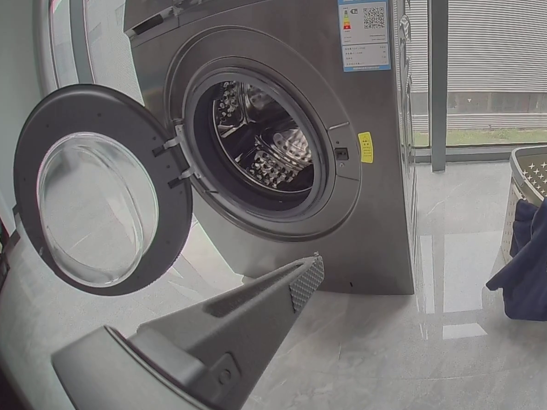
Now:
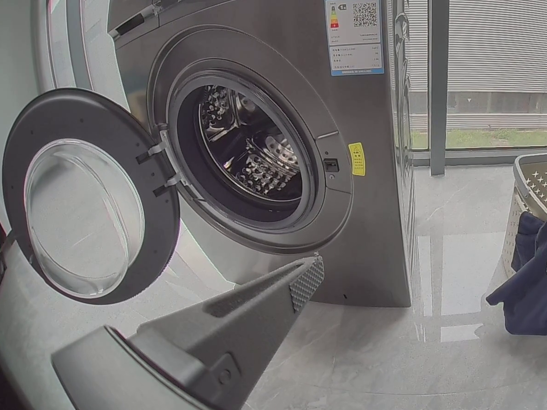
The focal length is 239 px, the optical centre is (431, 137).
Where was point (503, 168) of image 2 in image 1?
[502, 164]
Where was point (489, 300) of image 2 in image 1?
[489, 285]
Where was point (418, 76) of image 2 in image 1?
[419, 75]
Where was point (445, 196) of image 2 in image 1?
[446, 191]
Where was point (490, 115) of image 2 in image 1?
[489, 112]
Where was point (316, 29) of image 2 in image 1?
[330, 30]
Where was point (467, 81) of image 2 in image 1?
[467, 81]
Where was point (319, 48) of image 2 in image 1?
[332, 47]
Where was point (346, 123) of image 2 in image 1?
[356, 115]
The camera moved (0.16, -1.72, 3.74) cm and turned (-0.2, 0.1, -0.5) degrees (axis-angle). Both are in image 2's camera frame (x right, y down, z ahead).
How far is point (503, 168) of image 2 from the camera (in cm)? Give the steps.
Same point in image 1: (502, 164)
Lens distortion: small
Without the rotation = (502, 164) rotated by (0.2, -0.1, 0.5) degrees = (501, 164)
Parallax in y = 164 − 168 = -4 px, too small to triangulate
Estimated depth ≈ 117.8 cm
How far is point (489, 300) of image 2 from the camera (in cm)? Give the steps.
Same point in image 1: (489, 285)
Lens distortion: too large to triangulate
Estimated depth ≈ 47.4 cm
